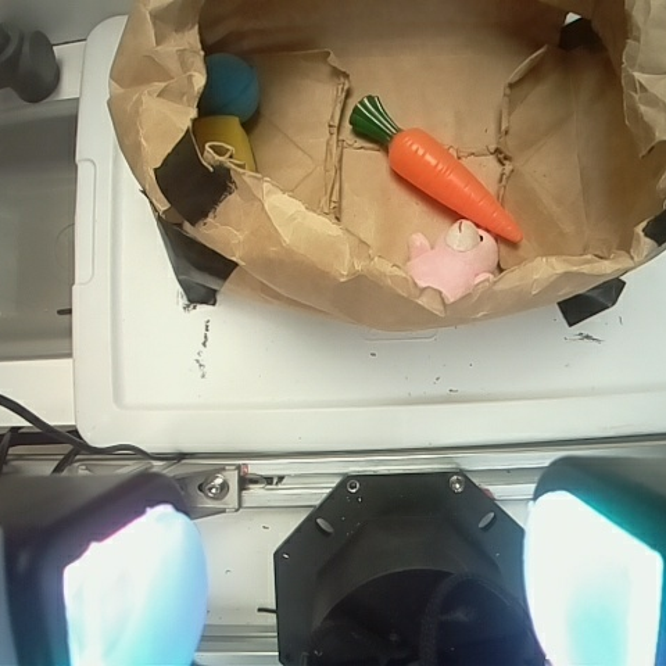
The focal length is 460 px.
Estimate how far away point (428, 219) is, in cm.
28.9
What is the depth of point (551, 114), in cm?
28.4
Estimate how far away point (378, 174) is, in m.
0.293
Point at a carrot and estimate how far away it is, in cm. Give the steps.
Location: (421, 160)
Endpoints: (354, 109), (522, 235)
Apparent size = √((522 − 354)² + (235 − 109)²) = 210 px
Real size ≈ 12.9 cm
Distance = focal length × real size ÷ apparent size = 460 × 12.9 ÷ 210 = 28.3 cm
